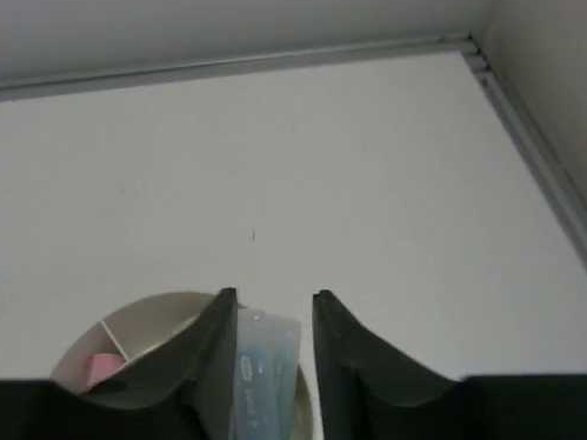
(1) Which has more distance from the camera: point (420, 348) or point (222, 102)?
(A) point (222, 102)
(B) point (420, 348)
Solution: A
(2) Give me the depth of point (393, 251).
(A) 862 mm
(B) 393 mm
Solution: B
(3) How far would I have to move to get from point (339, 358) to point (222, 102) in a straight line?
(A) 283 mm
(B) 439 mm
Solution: B
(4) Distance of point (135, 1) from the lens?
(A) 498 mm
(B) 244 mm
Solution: A
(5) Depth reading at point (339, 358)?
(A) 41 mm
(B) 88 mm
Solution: B
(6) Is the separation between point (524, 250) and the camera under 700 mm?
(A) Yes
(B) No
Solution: A
